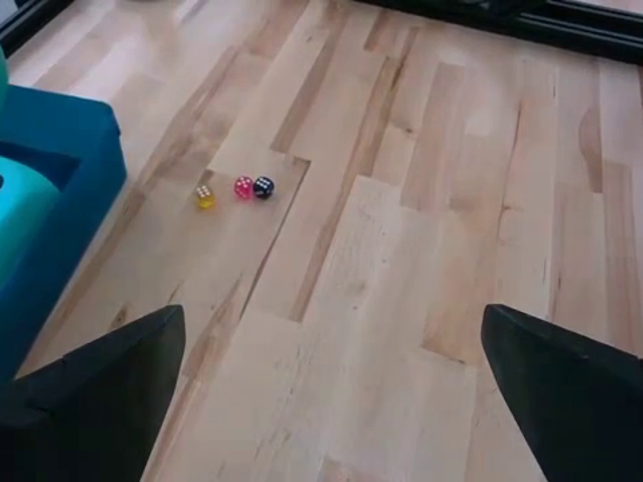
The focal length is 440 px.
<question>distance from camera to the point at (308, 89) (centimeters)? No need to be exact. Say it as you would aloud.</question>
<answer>Forty-six centimetres.</answer>
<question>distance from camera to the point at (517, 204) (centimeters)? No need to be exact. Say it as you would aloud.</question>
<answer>Forty centimetres.</answer>
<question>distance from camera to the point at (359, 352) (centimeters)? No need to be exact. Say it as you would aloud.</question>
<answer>Thirty-one centimetres.</answer>
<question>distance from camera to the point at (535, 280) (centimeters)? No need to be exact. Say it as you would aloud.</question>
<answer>Thirty-six centimetres.</answer>
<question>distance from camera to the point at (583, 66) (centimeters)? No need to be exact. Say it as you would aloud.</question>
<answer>Fifty-two centimetres.</answer>
